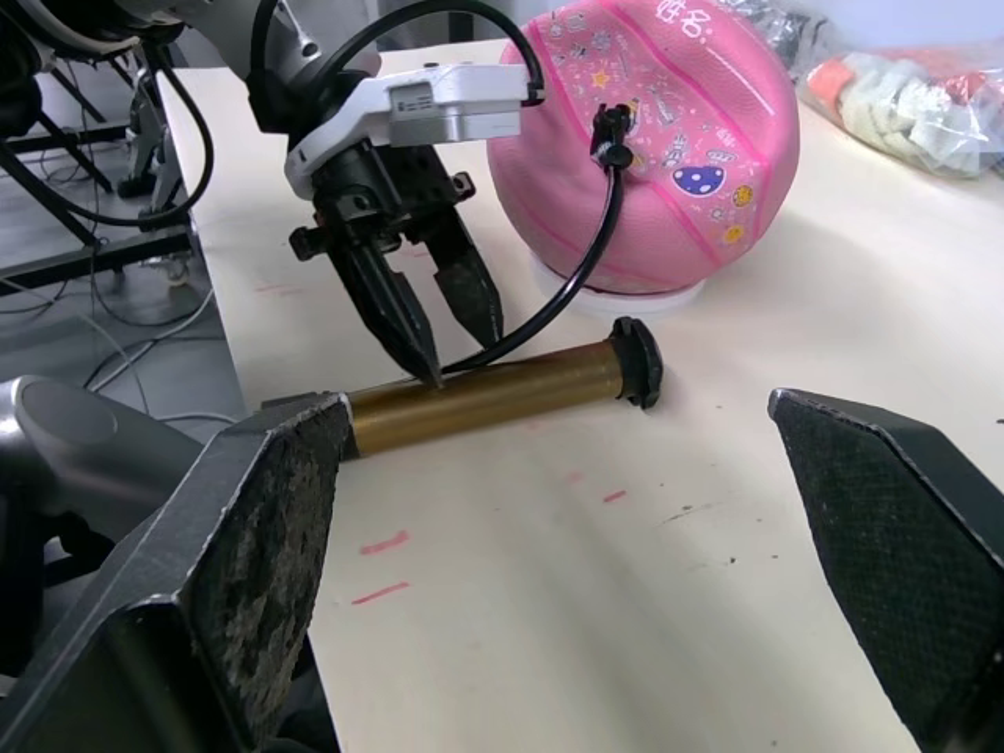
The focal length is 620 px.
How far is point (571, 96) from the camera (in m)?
0.32
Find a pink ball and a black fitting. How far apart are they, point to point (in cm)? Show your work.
Pink ball: pixel (712, 140), depth ≈ 28.9 cm
Black fitting: pixel (632, 341), depth ≈ 30.3 cm
Offset in the image plane ≈ 10.1 cm
Depth offset = 30.3 − 28.9 = 1.4 cm
Total distance = √(offset in the image plane² + depth offset²) = √(10.1² + 1.4²) = 10.2 cm
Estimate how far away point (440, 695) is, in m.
0.20
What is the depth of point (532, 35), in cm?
32.7
